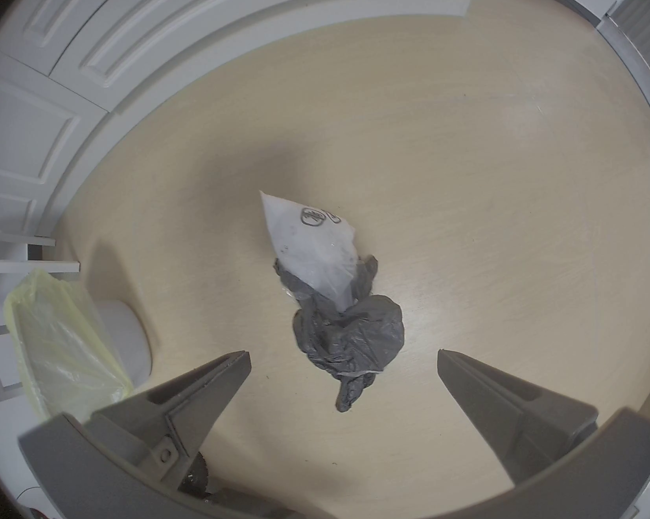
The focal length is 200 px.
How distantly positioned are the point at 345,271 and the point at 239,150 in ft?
0.777

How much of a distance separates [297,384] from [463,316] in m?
0.240

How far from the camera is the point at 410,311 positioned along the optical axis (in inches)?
9.25

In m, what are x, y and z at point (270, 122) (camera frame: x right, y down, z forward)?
(-0.084, -0.202, 0.262)

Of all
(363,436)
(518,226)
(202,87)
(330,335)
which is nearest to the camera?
(330,335)

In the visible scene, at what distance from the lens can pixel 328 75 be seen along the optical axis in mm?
251

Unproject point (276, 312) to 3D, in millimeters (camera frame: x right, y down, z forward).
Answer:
(-63, 68, 257)

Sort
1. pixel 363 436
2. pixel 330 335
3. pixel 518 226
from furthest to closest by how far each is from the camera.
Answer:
pixel 363 436 → pixel 518 226 → pixel 330 335

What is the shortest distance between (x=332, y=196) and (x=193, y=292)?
245mm

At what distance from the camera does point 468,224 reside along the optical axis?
224 mm

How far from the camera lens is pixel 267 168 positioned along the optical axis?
261mm

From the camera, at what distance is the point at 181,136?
0.941 feet

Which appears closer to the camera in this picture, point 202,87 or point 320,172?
point 320,172

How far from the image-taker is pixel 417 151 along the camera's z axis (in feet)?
0.765

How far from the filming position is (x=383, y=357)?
0.473 feet

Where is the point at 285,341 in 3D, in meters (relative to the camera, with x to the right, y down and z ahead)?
(-0.053, 0.107, 0.256)

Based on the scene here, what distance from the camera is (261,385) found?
261mm

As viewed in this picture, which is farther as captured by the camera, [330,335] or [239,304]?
[239,304]

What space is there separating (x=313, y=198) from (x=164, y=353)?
0.364 metres

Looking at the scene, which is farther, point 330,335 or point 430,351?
point 430,351

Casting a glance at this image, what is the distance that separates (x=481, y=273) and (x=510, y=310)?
3.09 inches

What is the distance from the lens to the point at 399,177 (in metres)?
0.237

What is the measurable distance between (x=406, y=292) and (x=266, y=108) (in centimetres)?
33.5
